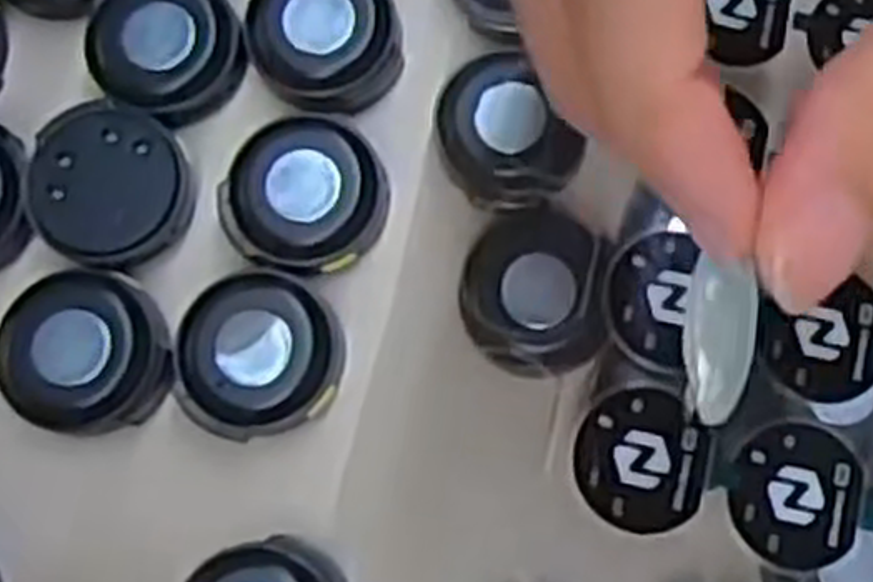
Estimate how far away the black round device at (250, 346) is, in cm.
23.7
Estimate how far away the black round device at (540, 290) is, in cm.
24.0
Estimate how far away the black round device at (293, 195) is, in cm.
24.4
